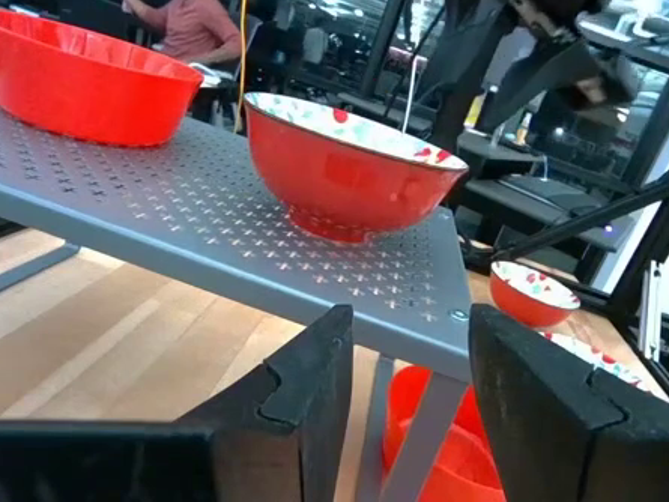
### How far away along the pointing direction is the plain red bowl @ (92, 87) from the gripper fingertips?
18.8 centimetres

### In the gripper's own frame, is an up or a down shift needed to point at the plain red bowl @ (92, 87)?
up

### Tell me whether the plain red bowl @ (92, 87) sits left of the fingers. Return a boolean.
true

